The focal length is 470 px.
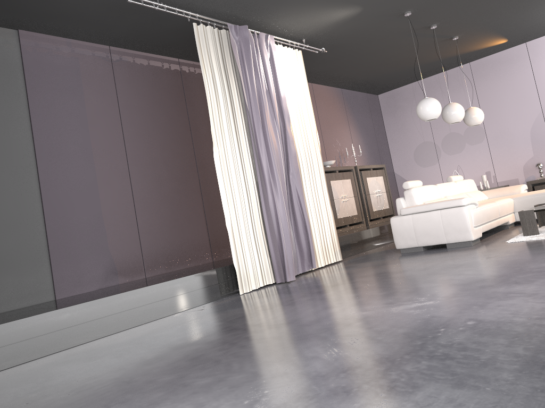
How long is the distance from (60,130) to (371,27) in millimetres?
4150

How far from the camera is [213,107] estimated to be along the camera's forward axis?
4.90 metres

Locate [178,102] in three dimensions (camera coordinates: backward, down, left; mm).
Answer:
(-6072, -1006, 1210)

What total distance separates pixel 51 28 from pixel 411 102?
7.24 metres

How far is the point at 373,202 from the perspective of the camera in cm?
848

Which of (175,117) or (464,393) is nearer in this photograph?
(464,393)

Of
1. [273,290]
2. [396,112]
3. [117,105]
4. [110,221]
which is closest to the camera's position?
[273,290]

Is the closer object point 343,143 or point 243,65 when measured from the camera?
point 243,65

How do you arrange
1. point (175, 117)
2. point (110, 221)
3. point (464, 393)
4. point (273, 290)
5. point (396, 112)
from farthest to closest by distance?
point (396, 112)
point (175, 117)
point (110, 221)
point (273, 290)
point (464, 393)

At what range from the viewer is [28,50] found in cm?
474

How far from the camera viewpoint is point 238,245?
4.76m

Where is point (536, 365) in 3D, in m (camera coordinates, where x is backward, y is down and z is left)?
(-1.59, 0.62, -0.89)

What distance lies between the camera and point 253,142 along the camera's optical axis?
506 cm

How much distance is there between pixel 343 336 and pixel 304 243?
2.95 meters

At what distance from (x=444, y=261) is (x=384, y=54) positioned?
428cm

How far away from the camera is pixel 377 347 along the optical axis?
6.95ft

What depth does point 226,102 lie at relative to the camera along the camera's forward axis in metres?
5.04

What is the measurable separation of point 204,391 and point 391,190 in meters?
8.53

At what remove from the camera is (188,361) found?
248 centimetres

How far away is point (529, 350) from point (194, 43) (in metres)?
5.10

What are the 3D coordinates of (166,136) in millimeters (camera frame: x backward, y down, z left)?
(-5818, -543, 1310)

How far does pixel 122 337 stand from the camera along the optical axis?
3.55 m

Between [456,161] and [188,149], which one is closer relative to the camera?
[188,149]
